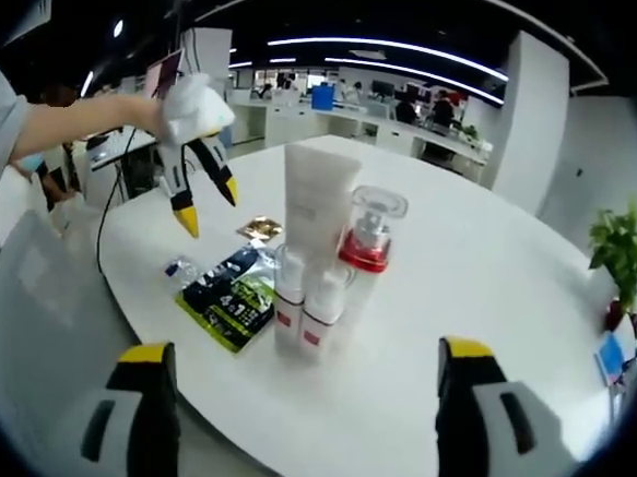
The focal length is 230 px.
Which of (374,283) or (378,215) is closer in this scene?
(378,215)

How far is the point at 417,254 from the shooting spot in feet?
1.240

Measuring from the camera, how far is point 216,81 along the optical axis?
3116 millimetres

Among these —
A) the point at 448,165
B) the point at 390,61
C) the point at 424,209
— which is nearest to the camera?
the point at 424,209

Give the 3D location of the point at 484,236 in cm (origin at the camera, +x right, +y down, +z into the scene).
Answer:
(42.3, -0.7, 47.2)

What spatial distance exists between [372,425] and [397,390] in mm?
47

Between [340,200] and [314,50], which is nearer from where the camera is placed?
[340,200]

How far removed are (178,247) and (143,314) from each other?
13.7 cm

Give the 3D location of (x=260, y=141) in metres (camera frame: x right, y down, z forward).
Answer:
(-0.934, -1.603, 3.449)

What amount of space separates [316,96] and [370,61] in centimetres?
280.3

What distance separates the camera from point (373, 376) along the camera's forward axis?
0.201m

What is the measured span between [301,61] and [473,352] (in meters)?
5.967

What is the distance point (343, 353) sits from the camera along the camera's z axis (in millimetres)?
221

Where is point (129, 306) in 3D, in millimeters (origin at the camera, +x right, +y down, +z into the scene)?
(-244, 89, 214)

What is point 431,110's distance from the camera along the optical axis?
333.7cm

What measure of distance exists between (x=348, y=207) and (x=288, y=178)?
5.0cm

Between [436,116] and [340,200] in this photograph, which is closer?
[340,200]

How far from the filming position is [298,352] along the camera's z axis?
0.712ft

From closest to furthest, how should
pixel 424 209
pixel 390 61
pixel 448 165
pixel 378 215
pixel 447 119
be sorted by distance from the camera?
pixel 378 215
pixel 424 209
pixel 448 165
pixel 447 119
pixel 390 61

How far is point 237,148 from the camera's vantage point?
3090 mm

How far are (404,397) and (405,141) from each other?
92.47 inches

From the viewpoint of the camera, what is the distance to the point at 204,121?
19.6cm

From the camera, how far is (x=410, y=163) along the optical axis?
2.946 ft
